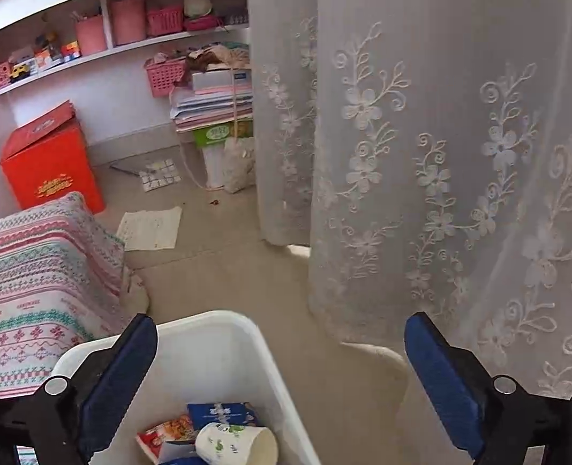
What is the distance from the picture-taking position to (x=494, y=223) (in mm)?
262

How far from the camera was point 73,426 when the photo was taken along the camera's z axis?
0.053 meters

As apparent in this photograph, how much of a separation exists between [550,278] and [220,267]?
662 millimetres

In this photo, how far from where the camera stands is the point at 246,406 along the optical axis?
385mm

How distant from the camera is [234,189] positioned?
932 mm

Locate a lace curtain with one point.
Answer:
(497,147)

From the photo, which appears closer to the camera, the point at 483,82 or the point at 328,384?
the point at 483,82

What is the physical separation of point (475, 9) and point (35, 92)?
4.289ft

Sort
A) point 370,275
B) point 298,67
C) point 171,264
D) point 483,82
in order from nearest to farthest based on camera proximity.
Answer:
point 483,82 → point 370,275 → point 298,67 → point 171,264

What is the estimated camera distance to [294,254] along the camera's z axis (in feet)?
2.441

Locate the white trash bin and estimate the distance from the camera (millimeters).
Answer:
[197,327], 306 millimeters

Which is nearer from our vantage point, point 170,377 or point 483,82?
point 483,82

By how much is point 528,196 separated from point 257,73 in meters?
0.476

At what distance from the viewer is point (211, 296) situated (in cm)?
66.3

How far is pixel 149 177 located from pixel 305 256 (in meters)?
0.630

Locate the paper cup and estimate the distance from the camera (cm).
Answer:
(238, 450), 27.7 cm

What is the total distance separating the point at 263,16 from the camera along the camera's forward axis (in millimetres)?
449

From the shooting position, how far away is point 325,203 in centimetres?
38.9

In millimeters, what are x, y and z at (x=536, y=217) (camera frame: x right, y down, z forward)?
(140, -8, 146)

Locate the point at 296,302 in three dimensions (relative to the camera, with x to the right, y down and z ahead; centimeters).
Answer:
(2.2, 13.9, 64.7)
